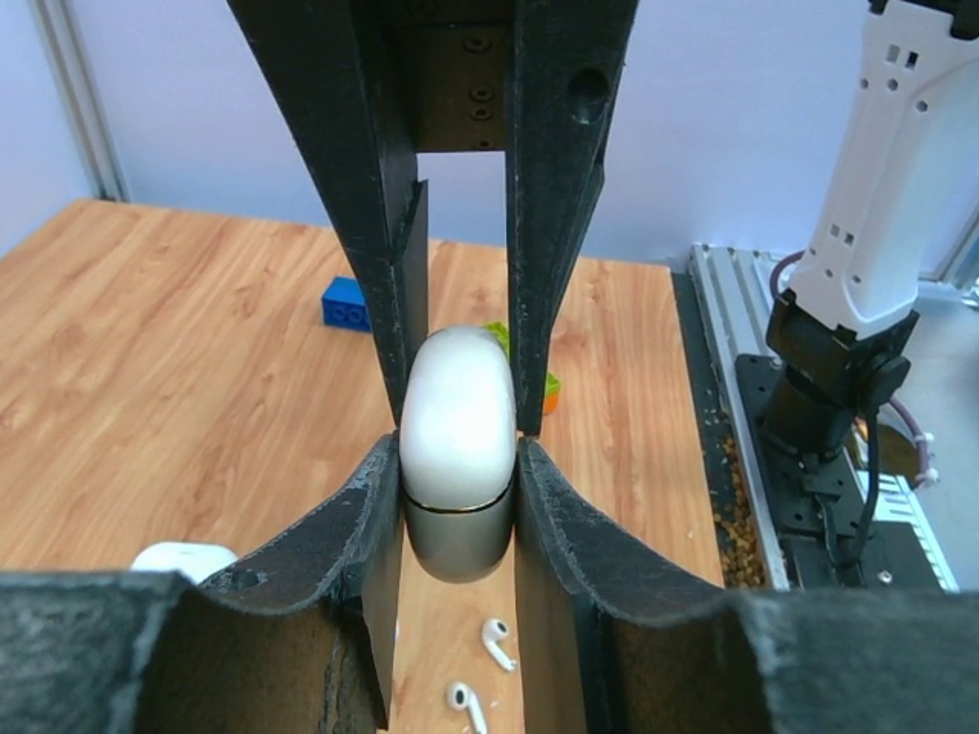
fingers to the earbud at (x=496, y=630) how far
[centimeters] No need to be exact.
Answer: Straight-line range from the fingertips to the earbud at (x=496, y=630): 29 centimeters.
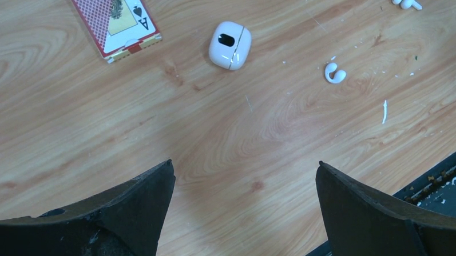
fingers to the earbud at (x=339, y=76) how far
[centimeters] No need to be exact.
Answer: Straight-line range from the fingertips to the earbud at (x=339, y=76): 23 centimeters.
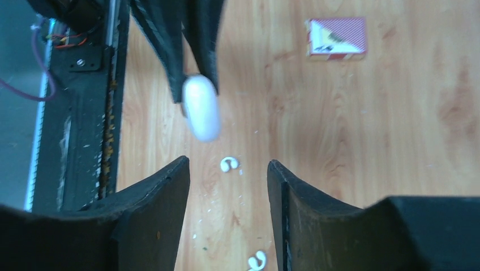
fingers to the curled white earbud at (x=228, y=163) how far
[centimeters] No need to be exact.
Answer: Straight-line range from the fingertips to the curled white earbud at (x=228, y=163): 25 centimeters.
